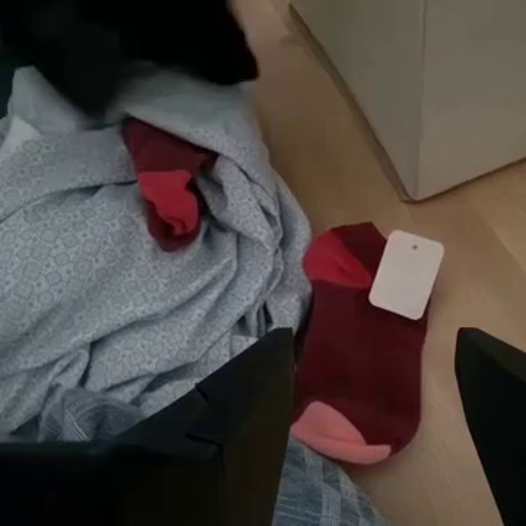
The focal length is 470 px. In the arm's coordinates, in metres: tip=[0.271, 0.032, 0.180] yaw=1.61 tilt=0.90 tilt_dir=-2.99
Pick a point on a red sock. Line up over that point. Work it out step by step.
Red sock: at (364, 344)
Going straight down, the gripper lands at: (392, 452)
Gap right in the image: about -0.013 m
Gap up in the image: about 0.061 m
Image right, in the arm's axes = (cos(yaw), sin(yaw)) = (cos(1.61), sin(1.61)) = (-0.039, 0.999)
Image up, in the arm's axes = (-sin(yaw), cos(yaw)) = (-0.999, -0.039)
Move = gap right * image right + gap up * image up = -0.013 * (-0.039, 0.999) + 0.061 * (-0.999, -0.039) = (-0.060, -0.015) m
Target = tip + move = (0.271, 0.032) + (-0.060, -0.015) = (0.211, 0.017) m
Distance to move = sqrt((-0.060)^2 + (-0.015)^2) = 0.062 m
Lined up already (within 0.02 m)? 0.062 >= 0.02, so no
